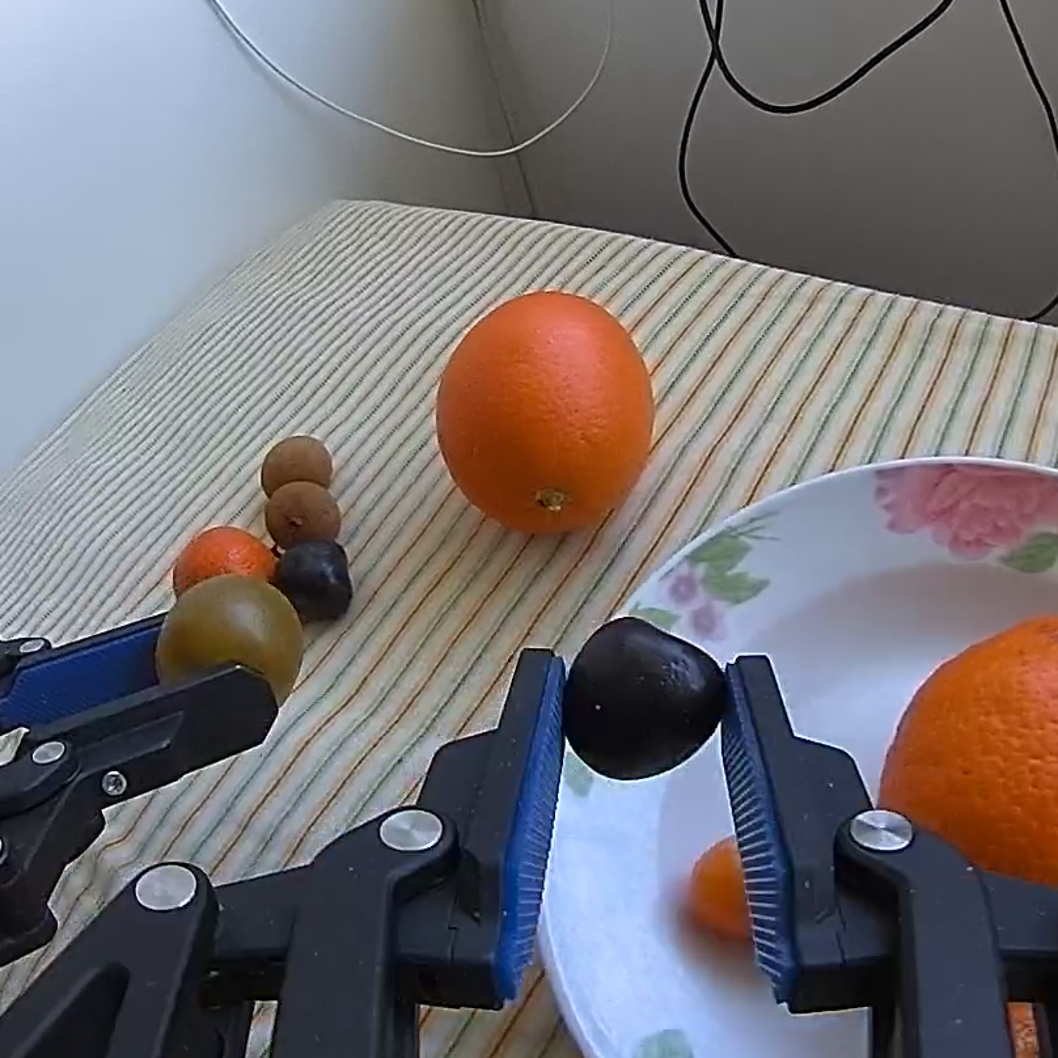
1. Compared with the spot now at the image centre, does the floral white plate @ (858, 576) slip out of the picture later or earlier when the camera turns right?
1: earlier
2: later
2
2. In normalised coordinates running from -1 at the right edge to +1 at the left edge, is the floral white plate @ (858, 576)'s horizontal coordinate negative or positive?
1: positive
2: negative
2
